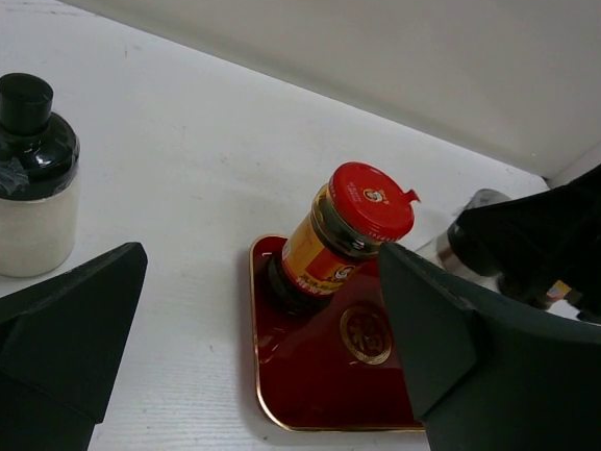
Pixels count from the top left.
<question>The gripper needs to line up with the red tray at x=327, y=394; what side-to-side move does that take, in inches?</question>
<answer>right 1.9</answer>
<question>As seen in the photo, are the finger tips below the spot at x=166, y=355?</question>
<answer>no</answer>
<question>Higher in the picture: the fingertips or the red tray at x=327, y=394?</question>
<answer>the fingertips</answer>
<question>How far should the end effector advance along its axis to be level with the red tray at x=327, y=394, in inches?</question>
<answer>0.3</answer>
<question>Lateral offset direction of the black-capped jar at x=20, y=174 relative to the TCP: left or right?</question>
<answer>left</answer>
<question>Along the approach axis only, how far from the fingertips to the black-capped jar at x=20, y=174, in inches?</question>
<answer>2.6</answer>
